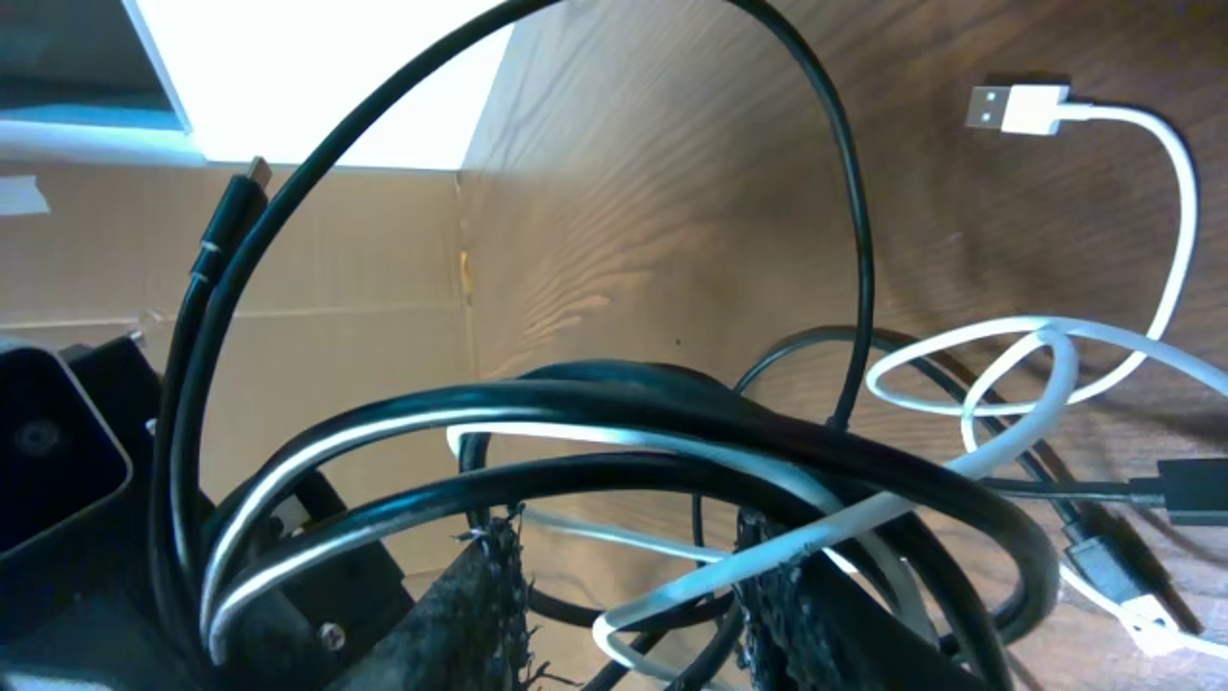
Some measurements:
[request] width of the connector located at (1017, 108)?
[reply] Roughly 1.4 centimetres
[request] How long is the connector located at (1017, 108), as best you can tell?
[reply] Roughly 2.6 centimetres
